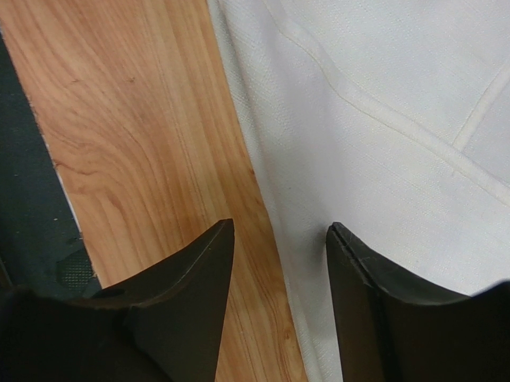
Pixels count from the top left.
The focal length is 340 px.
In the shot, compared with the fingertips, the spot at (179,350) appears lower.
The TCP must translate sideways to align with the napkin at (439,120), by 4 in right.
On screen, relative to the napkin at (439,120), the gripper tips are lower.
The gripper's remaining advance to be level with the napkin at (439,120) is 3 in.
